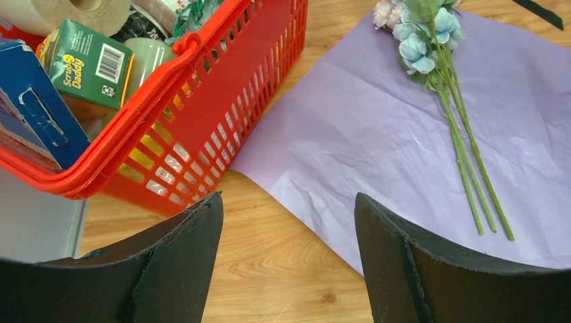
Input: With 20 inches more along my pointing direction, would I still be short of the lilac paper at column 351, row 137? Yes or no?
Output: No.
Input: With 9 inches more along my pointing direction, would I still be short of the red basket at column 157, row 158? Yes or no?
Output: No.
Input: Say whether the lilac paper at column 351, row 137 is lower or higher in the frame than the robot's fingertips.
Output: Higher.
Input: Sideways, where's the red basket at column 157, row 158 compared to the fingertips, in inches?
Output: 5 inches to the left.
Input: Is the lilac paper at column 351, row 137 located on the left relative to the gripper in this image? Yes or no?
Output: No.
